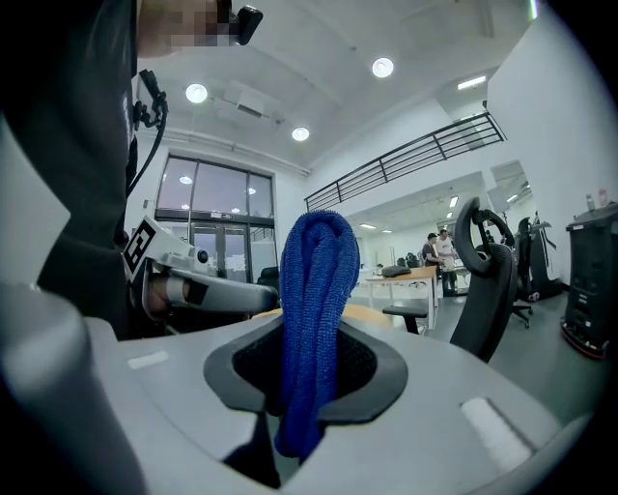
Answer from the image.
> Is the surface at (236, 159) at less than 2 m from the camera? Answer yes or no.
No
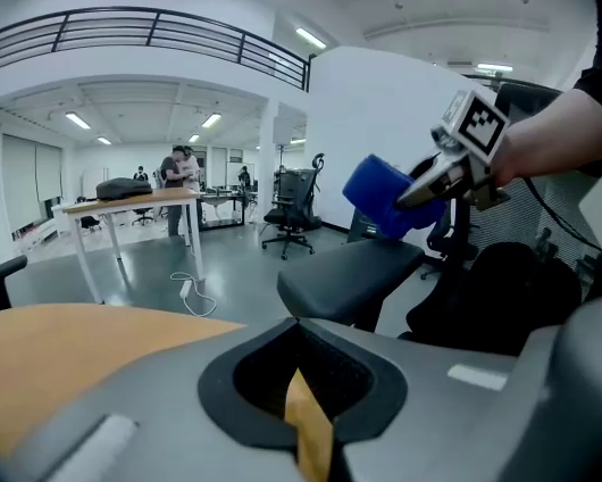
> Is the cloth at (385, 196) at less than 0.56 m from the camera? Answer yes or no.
Yes
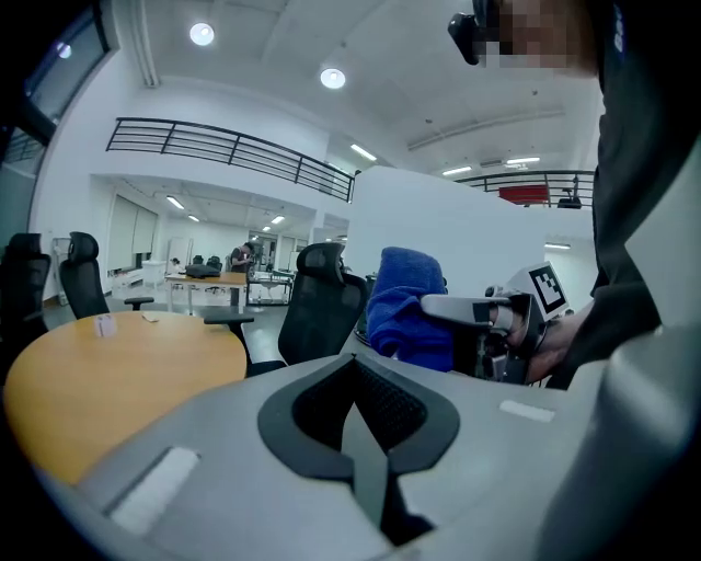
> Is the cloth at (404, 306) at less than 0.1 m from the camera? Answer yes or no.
No
